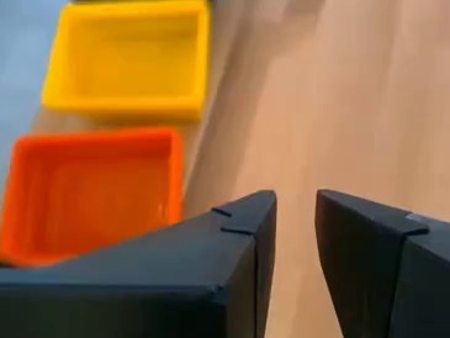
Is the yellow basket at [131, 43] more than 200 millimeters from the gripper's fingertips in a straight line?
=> Yep
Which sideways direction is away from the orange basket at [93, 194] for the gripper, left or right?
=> Right
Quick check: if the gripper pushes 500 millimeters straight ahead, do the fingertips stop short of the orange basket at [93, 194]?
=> Nope
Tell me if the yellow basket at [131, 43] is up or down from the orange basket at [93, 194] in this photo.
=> Up
